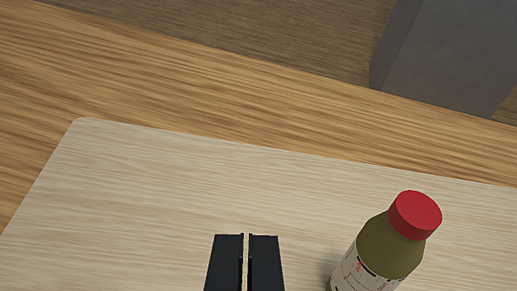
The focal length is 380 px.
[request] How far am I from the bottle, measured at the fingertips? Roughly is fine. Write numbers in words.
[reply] One hundred forty-seven millimetres.
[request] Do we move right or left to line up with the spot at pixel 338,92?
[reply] Right.
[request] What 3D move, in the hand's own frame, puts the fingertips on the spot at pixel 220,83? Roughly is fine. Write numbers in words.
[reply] Left: forty-two millimetres; up: twenty-five millimetres; forward: three hundred ninety-eight millimetres.
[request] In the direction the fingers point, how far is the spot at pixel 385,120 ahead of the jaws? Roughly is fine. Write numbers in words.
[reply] Three hundred eighty-three millimetres.
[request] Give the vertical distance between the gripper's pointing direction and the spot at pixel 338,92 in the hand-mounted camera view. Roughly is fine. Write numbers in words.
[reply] Up: eleven millimetres.
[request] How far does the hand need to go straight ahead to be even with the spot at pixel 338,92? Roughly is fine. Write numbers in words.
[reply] Four hundred twenty-two millimetres.
